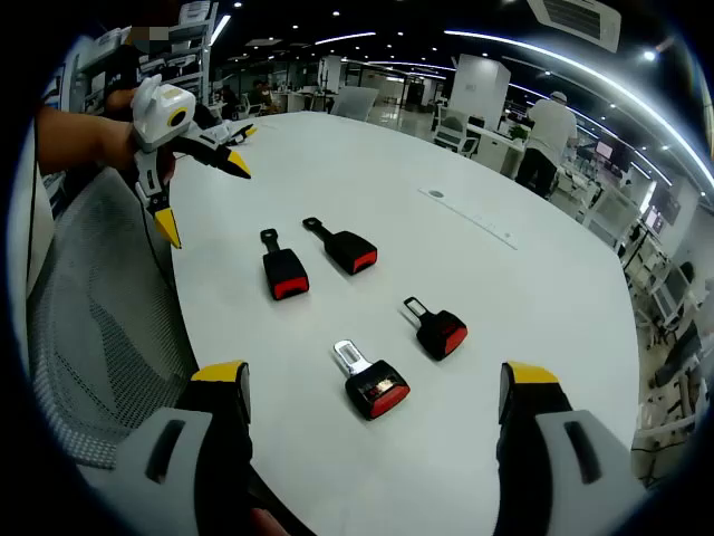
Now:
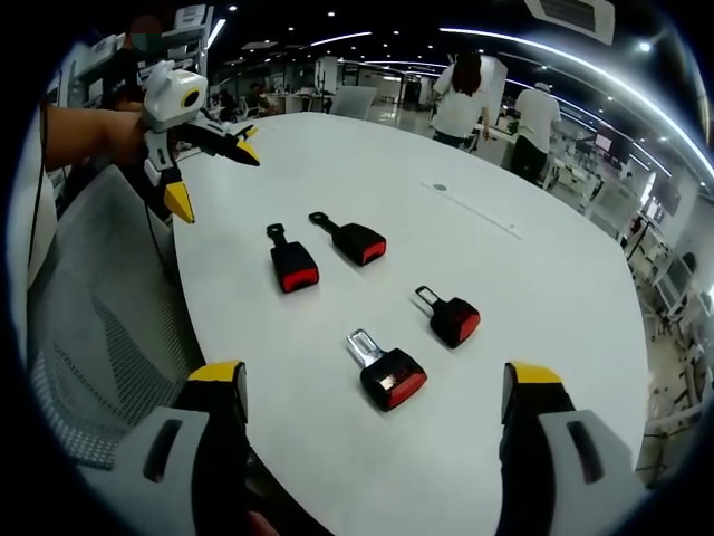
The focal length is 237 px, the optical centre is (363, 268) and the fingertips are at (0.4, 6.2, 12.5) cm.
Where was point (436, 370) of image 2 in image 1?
[420, 382]
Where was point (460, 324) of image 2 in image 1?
[446, 337]
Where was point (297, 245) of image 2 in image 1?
[289, 252]
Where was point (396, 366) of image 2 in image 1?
[380, 378]
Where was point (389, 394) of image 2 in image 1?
[372, 404]
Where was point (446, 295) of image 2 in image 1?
[435, 307]
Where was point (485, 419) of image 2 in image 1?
[470, 430]
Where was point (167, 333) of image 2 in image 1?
[163, 337]
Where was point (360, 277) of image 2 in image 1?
[350, 286]
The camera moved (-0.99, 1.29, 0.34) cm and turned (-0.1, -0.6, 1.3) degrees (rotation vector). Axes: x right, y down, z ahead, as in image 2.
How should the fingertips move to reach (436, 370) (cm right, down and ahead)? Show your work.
Match in image 1: (420, 382)
Lens distortion: too large to triangulate
Estimated depth ≈ 23.3 cm
Right of the camera ≈ 8.0 cm
Down from the camera ≈ 11.2 cm
Offset = (right, down, depth) - fingertips = (8.0, 11.2, 23.3) - (0.4, 6.2, 12.5) = (7.6, 5.0, 10.8) cm
Between the fingers? no
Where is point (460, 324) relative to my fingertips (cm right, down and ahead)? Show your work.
Match in image 1: (446, 337)
Lens distortion: small
Corrected for the turn = (446, 337) rotated by (0.1, 0.6, -1.3) degrees = (450, 335)
Parallax in y = 335 - 324 = 11 px
Pixels from centre = 335 - 268 = 67 px
Depth = (focal length · move down - pixels from centre · move ahead) / parallax = (237 · 1.29 - 67 · 0.34) / 11 = (305.73 - 22.78) / 11 = 282.95 / 11 = 25.7 cm
Right of the camera ≈ 11.3 cm
Down from the camera ≈ 6.6 cm
Offset = (right, down, depth) - fingertips = (11.3, 6.6, 25.7) - (0.4, 6.2, 12.5) = (10.9, 0.4, 13.2) cm
Between the fingers? no
